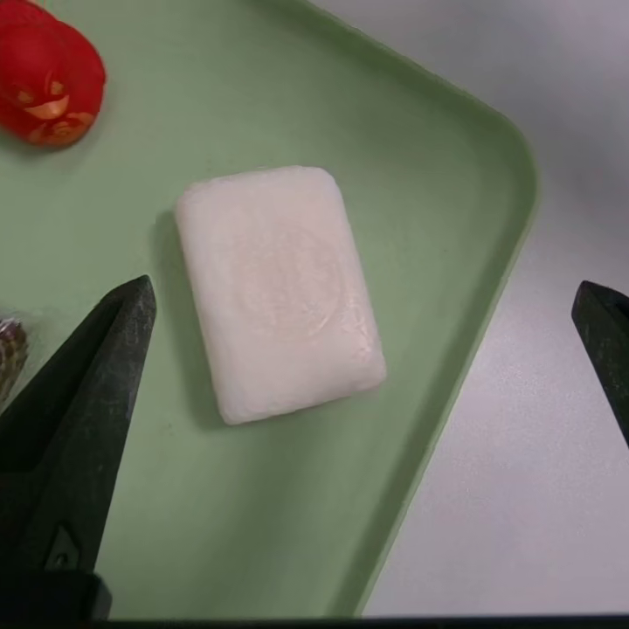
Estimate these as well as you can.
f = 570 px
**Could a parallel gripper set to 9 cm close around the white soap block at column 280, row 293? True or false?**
true

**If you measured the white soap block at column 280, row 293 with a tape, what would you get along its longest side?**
8.3 cm

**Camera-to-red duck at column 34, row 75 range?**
17.7 cm

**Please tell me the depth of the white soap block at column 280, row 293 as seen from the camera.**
18.9 cm

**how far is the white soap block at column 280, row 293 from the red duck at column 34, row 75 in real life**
10.5 cm

